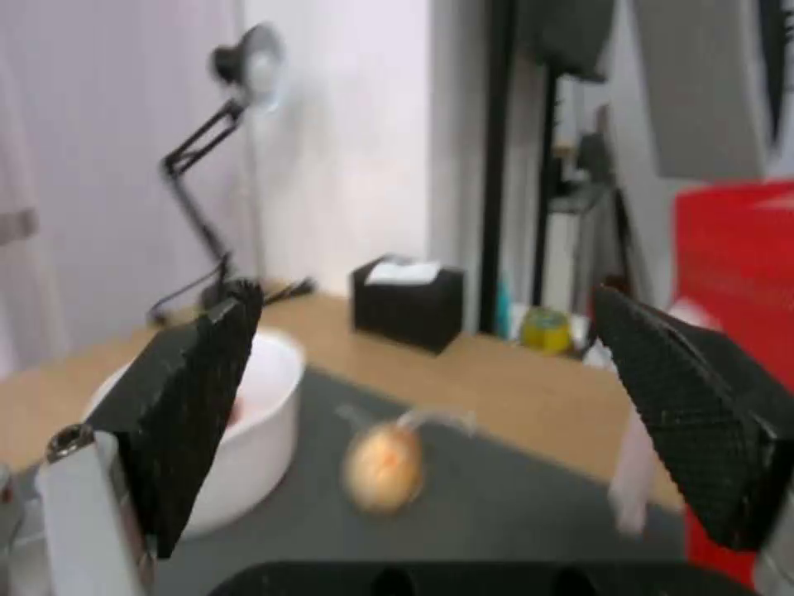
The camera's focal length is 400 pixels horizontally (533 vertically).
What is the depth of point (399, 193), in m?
0.874
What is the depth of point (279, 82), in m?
0.860
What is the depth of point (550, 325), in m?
1.064
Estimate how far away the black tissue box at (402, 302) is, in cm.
78.9
